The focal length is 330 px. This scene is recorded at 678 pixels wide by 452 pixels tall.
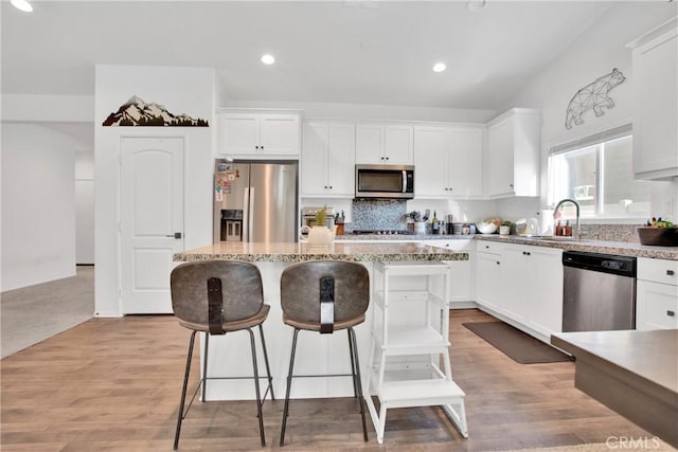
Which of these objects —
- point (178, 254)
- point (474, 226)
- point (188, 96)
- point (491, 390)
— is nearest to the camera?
point (178, 254)

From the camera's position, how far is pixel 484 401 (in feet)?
6.66

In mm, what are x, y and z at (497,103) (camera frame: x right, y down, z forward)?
(2247, -1744, 4648)

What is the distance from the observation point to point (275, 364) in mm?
2047

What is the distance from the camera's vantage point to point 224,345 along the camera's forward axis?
6.60ft

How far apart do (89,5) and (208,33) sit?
3.41ft

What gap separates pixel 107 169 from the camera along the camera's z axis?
12.4 feet

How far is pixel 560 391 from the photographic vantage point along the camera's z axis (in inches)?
84.4

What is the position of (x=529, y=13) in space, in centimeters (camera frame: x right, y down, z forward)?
(185, -208, 319)

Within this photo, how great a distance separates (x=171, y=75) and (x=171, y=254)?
6.81 ft

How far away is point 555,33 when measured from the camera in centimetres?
342

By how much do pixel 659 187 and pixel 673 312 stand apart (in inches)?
52.8

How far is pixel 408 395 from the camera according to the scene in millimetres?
1667

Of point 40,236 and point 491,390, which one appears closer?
point 491,390

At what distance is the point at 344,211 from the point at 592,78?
3.05 metres

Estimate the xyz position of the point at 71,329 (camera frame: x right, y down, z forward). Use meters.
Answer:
(-2.70, 1.05, 3.30)

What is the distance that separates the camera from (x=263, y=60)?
12.3 feet

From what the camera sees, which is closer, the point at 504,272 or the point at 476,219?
the point at 504,272

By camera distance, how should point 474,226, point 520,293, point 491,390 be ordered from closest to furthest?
point 491,390
point 520,293
point 474,226

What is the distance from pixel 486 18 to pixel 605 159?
182 cm

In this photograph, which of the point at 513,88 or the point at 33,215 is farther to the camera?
the point at 33,215

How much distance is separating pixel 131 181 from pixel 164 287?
1287mm

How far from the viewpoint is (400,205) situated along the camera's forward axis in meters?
4.66
